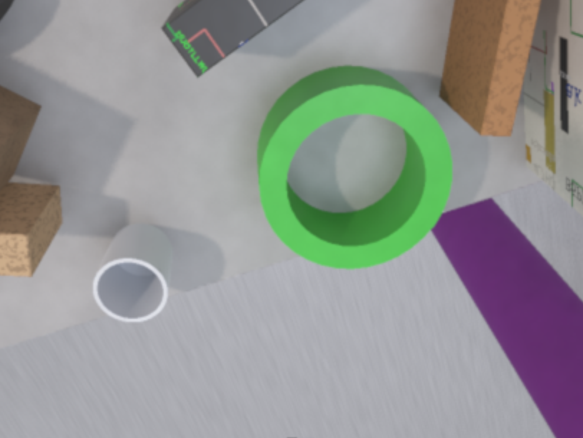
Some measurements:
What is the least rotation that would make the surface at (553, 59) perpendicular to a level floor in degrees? Approximately 0 deg.
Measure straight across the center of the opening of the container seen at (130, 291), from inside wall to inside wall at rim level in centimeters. Approximately 3.7 cm.
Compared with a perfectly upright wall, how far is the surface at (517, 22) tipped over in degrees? Approximately 90 deg.
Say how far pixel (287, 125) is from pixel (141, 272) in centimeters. Approximately 14.9 cm.
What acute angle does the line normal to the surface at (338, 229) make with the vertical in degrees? Approximately 90 deg.
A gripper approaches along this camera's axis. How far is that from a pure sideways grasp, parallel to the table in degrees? Approximately 66 deg.
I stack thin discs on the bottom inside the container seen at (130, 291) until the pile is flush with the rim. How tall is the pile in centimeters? Approximately 4.9 cm.
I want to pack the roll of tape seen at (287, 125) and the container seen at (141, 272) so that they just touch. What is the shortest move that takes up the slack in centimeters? Approximately 6.8 cm.
